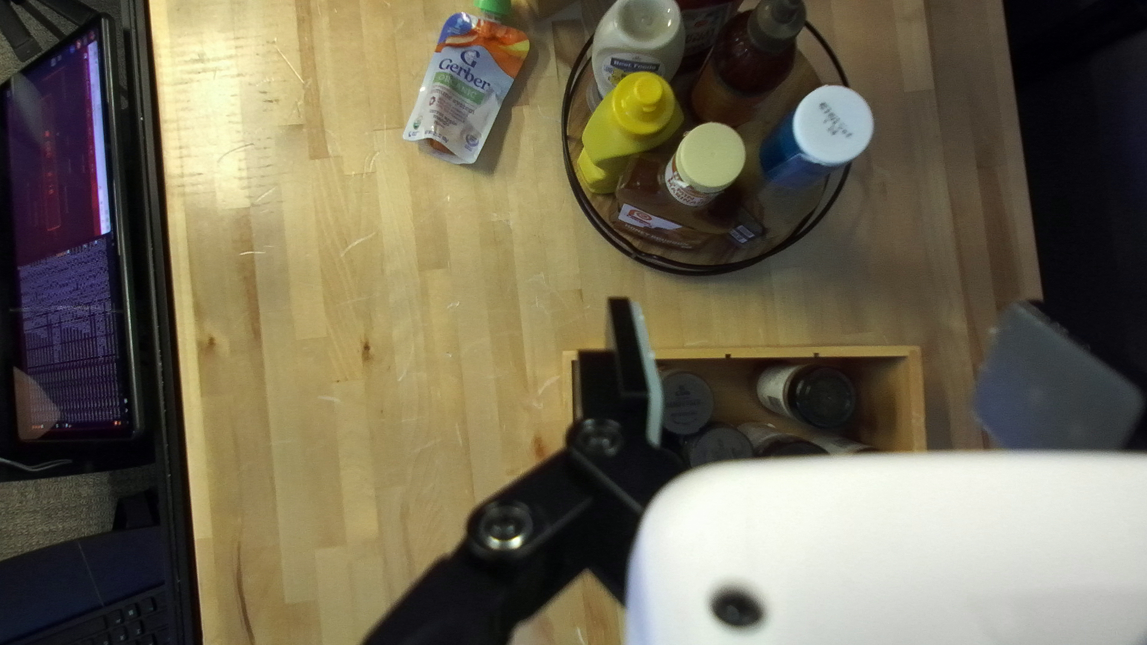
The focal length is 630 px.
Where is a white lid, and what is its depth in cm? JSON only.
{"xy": [834, 113], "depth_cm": 32.0}
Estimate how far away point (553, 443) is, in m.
0.547
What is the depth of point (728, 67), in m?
0.434
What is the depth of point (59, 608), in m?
0.731
